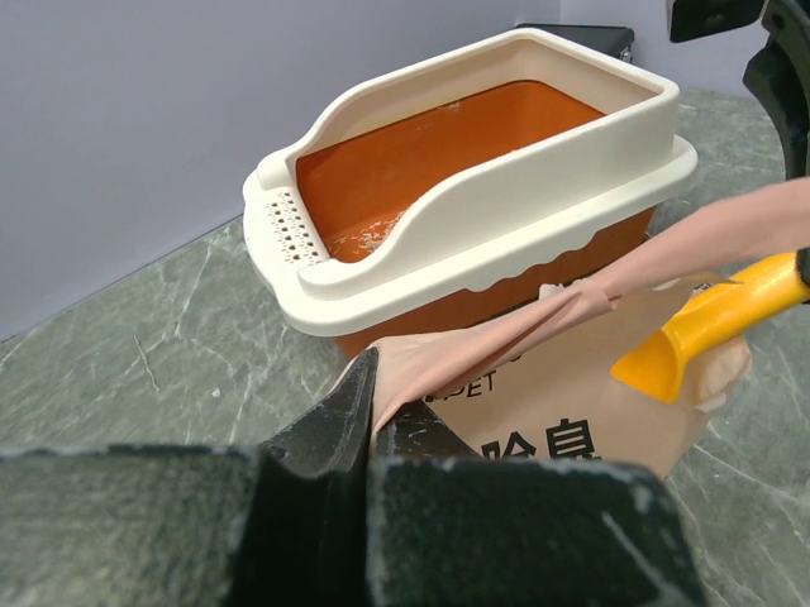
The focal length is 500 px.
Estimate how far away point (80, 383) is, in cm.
52.1
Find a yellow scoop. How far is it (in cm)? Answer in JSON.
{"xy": [724, 310], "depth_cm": 20.4}
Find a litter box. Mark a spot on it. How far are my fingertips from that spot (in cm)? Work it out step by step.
Where the fingertips would meet: at (383, 365), depth ≈ 14.9 cm
Litter box: at (499, 167), depth ≈ 35.8 cm
Forward = object depth - fingertip depth = 35.8 - 14.9 = 20.9 cm
Right of the fingertips ≈ 7.5 cm
Down from the fingertips ≈ -11.8 cm
Straight-line distance = sqrt(forward^2 + right^2 + down^2) = sqrt(20.9^2 + 7.5^2 + (-11.8)^2) = 25.1 cm
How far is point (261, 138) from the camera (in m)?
0.687
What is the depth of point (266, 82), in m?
0.656
